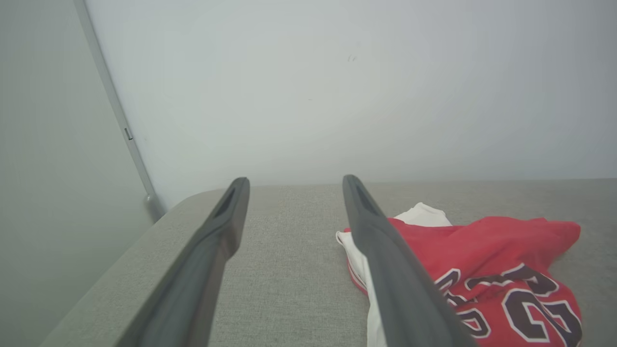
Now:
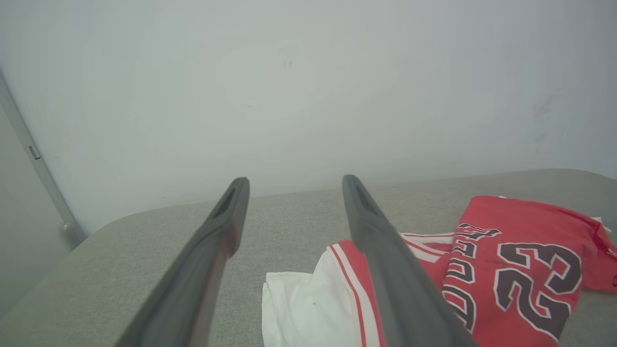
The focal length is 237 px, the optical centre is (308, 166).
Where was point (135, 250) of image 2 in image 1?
hidden
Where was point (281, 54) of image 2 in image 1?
[346, 49]
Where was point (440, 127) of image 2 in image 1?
[508, 126]
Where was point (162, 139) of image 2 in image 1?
[233, 127]
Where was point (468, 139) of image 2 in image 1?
[539, 140]
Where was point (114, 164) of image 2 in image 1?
[192, 147]
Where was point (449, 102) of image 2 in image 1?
[520, 100]
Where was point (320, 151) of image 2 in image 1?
[376, 145]
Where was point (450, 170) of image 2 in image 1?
[515, 172]
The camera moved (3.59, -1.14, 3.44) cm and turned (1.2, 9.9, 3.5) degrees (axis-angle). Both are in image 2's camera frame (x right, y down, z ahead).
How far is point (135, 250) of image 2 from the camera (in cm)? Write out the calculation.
Same point in image 1: hidden, so can't triangulate
Estimated depth ~ 34.8 cm
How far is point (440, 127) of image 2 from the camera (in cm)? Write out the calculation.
Same point in image 1: (508, 126)
Lens distortion: small
With the camera's turn undone = (508, 126) rotated by (-1.2, -9.9, -3.5) degrees = (444, 126)
Parallax in x = 444 - 440 = 4 px, too small to triangulate
Estimated depth ~ 64.6 cm
